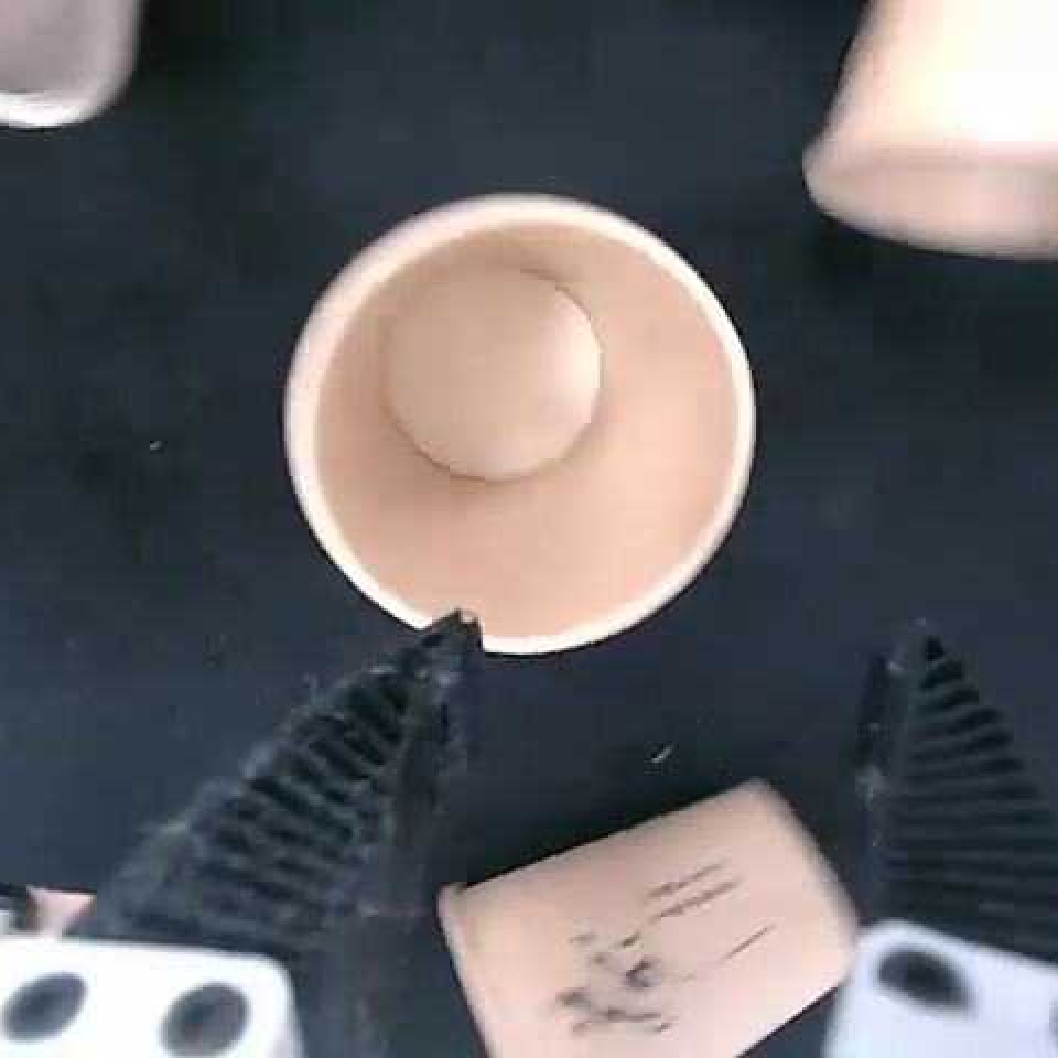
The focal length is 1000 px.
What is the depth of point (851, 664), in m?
0.282
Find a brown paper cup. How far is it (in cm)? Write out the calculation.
Location: (675, 937)
Endpoints: (475, 1013), (839, 885)
Apparent span = √((839 - 475)² + (1013 - 885)²) = 386 px
True span ≈ 9.3 cm
Depth = focal length · true span / apparent span = 1000 · 9.3 / 386 = 24.1 cm
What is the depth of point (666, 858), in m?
0.252
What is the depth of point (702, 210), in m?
0.255
